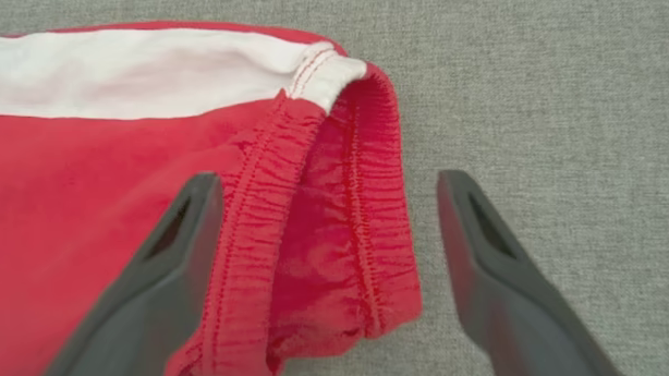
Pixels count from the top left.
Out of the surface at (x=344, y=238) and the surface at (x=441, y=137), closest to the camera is the surface at (x=344, y=238).
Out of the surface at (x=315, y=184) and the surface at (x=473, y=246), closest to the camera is the surface at (x=473, y=246).
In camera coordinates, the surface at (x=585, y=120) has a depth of 20.1 centimetres.
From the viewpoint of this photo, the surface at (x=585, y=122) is 20.1 centimetres away.
